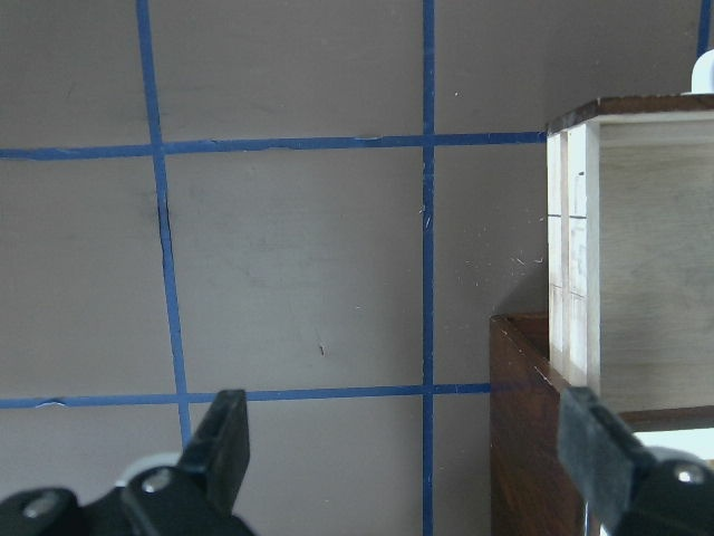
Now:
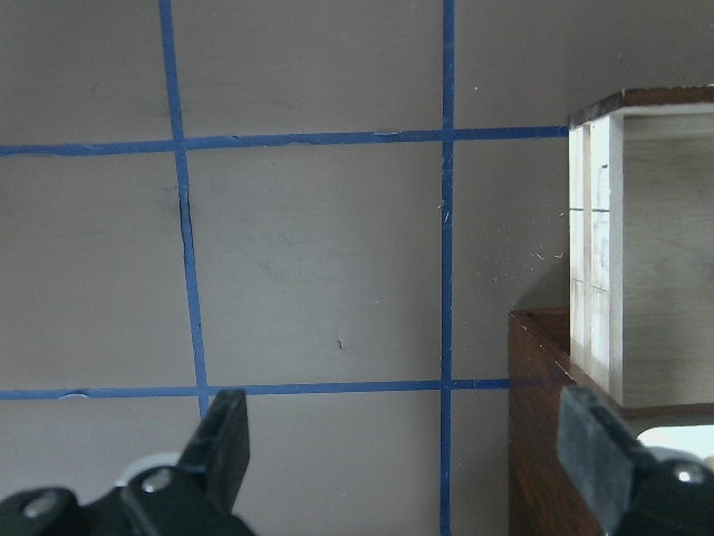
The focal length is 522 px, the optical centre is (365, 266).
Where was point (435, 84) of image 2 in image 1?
[416, 89]
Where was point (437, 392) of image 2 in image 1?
[420, 397]
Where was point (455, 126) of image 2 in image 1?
[436, 132]
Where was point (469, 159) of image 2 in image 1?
[449, 164]
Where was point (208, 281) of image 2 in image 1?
[187, 288]
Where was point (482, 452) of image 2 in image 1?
[464, 457]
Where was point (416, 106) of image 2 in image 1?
[397, 112]
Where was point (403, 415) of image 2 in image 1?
[385, 421]
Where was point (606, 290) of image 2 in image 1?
[583, 296]
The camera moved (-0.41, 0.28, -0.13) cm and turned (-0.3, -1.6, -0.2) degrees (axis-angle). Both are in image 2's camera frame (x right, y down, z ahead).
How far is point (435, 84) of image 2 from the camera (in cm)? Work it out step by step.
Match in image 1: (416, 89)
Lens distortion: small
Corrected for the turn = (416, 89) rotated by (0.3, 1.6, 0.2) degrees = (431, 86)
Parallax in x = 431 - 435 = -4 px, too small to triangulate
Depth ≈ 45.2 cm
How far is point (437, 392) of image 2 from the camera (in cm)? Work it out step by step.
Match in image 1: (420, 397)
Lens distortion: small
Corrected for the turn = (420, 397) rotated by (0.3, 1.6, 0.2) degrees = (434, 395)
Parallax in x = 434 - 437 = -3 px, too small to triangulate
Depth ≈ 51.0 cm
